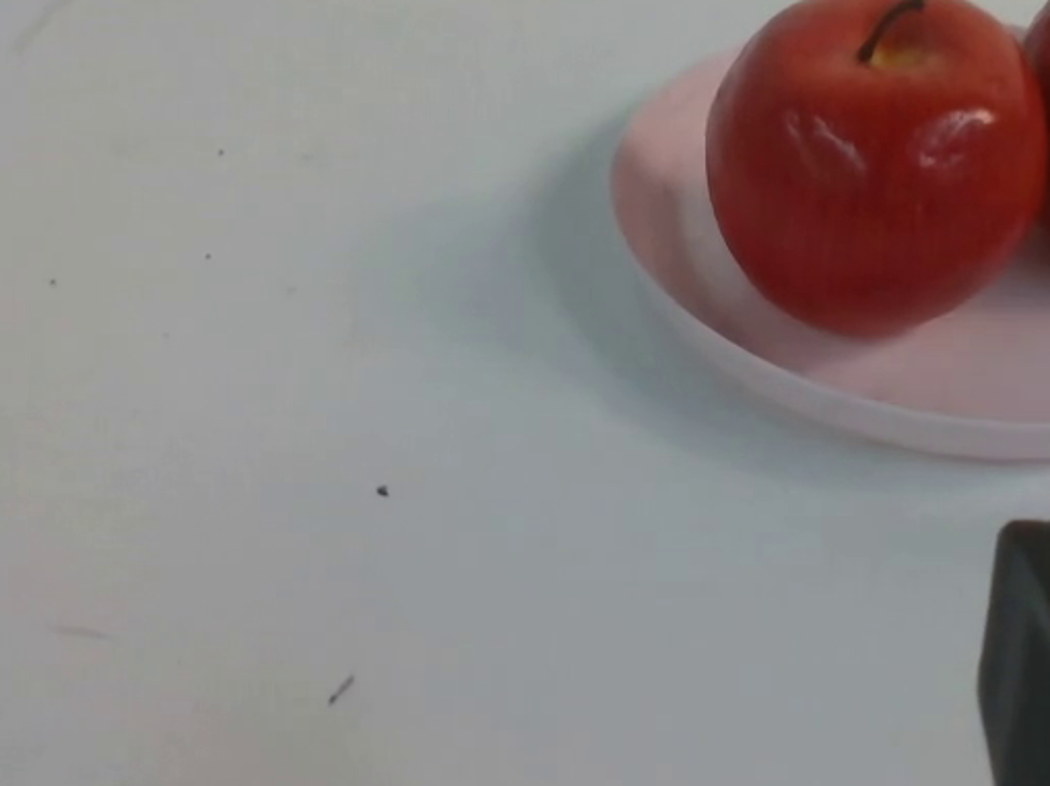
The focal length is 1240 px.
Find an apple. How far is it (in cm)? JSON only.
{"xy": [877, 147], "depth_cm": 26.4}
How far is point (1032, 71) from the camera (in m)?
0.289
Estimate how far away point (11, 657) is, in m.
0.254
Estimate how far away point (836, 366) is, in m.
0.308
